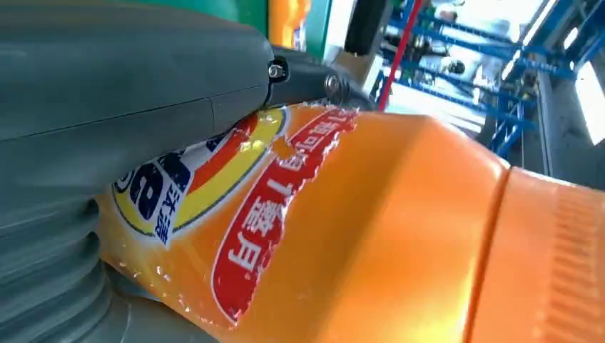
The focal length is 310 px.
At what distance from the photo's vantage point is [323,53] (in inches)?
35.37

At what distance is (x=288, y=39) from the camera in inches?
21.30
